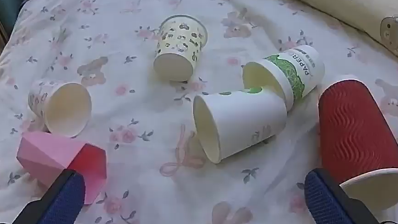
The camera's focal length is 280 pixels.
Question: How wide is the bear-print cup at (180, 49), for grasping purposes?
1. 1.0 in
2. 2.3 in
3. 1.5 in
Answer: 2

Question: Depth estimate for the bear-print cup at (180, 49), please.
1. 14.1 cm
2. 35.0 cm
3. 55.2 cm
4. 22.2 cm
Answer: 2

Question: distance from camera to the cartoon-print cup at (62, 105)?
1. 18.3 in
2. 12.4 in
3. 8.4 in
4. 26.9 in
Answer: 2

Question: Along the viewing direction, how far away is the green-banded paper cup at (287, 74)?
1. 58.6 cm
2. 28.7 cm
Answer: 2

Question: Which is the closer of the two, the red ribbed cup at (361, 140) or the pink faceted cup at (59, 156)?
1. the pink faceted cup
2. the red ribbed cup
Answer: 2

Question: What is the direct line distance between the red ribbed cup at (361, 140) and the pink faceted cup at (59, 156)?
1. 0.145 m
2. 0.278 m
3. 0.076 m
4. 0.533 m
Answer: 2

